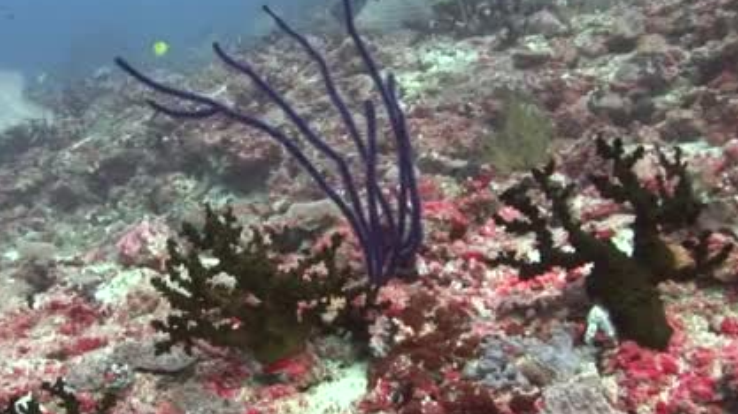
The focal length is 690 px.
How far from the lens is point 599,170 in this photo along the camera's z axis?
5255 millimetres

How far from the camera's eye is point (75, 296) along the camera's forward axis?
18.0ft

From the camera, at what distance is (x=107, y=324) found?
4.59m

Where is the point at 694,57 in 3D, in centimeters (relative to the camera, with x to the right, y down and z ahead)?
(347, -159, 745)

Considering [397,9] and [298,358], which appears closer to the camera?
[298,358]

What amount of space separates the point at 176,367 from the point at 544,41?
322 inches

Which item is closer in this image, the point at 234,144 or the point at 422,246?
the point at 422,246

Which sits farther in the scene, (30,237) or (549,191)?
(30,237)

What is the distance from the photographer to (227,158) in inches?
371

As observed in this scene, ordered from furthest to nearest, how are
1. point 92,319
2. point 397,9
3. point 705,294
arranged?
point 397,9, point 92,319, point 705,294

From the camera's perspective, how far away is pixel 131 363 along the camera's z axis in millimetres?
3520

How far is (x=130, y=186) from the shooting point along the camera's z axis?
35.2 ft

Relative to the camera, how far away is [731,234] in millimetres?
3356

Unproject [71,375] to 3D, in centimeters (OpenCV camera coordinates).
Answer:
(-155, 88, 354)

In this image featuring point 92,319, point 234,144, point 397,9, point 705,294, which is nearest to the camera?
point 705,294

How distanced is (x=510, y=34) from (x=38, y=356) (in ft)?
27.5

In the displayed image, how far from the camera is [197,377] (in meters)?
3.32

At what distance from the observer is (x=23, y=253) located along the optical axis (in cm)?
779

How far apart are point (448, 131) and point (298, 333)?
4915mm

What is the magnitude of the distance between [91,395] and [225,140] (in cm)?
650

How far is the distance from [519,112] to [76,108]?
14293 mm

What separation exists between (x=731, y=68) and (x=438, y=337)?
5602 millimetres

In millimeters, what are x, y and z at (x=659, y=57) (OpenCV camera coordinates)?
(3200, -1647, 7703)
